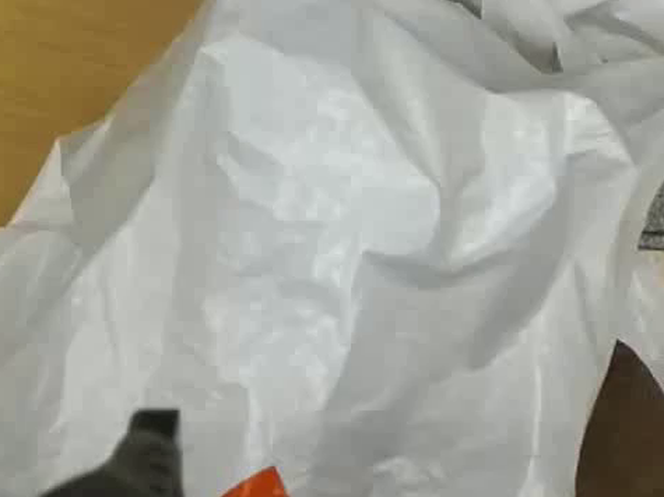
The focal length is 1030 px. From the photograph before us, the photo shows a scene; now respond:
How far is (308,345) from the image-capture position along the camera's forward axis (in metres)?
0.25

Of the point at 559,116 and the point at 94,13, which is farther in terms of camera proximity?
the point at 94,13

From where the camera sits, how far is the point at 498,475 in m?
0.25

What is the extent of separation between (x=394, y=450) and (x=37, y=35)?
0.20m

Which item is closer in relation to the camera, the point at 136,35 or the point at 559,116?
the point at 559,116

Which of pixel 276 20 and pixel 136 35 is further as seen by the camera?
pixel 136 35

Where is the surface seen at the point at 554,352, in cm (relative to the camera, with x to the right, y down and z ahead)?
(5.3, 2.5, 24.7)

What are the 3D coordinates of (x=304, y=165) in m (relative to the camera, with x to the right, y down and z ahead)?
(-0.007, -0.020, 0.252)

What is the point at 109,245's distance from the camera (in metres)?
0.25

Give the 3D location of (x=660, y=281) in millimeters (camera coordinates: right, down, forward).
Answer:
(125, 13, 403)

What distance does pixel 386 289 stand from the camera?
253 mm

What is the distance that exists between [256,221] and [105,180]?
0.05 m

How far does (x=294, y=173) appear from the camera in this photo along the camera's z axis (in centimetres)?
25.2

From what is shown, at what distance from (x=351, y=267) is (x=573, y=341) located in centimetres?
5.6

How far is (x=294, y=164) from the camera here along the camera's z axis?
0.828 ft

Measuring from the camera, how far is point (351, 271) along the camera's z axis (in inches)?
9.96

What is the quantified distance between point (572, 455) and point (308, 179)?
0.305 ft

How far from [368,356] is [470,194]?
4.7cm

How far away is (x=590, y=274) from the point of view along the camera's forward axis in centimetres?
25.2

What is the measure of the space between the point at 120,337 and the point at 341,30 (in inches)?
3.71

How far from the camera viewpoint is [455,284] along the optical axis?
25.4cm
